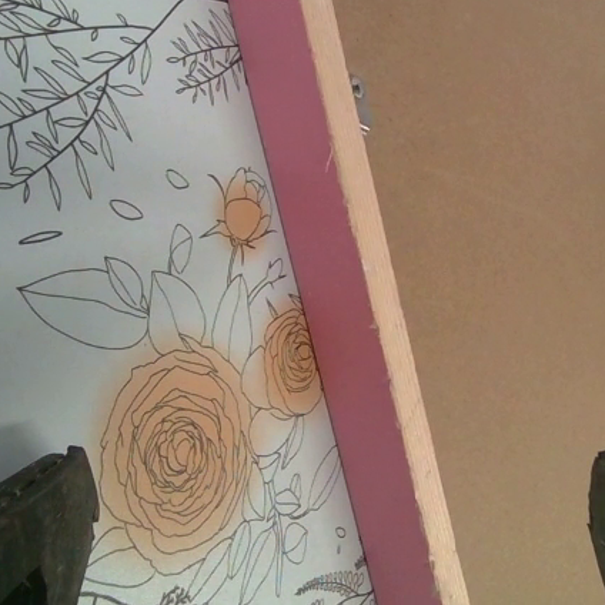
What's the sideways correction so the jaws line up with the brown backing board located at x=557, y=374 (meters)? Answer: Around 0.105 meters right.
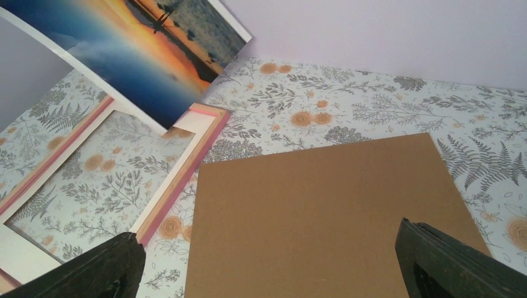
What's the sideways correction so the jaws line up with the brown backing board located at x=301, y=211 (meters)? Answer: Around 0.047 meters right.
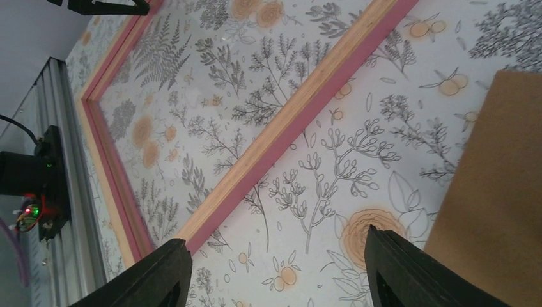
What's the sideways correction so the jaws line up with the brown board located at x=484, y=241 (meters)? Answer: Around 0.106 meters right.
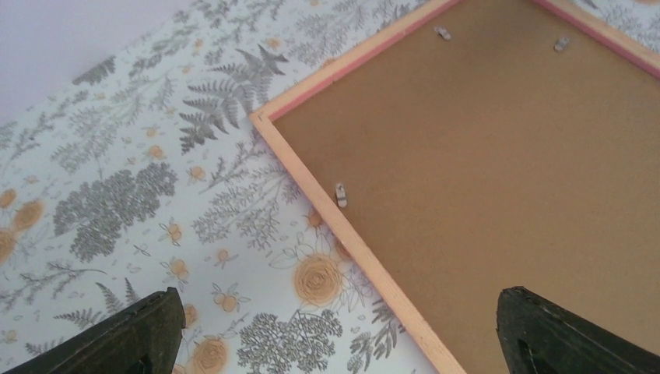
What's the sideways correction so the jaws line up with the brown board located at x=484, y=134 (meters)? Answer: Around 0.135 meters right.
